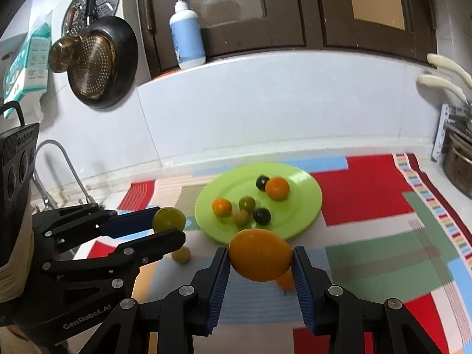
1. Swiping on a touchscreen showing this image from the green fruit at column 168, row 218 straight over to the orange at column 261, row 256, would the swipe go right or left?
Right
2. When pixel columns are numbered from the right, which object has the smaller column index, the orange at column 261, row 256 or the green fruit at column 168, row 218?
The orange
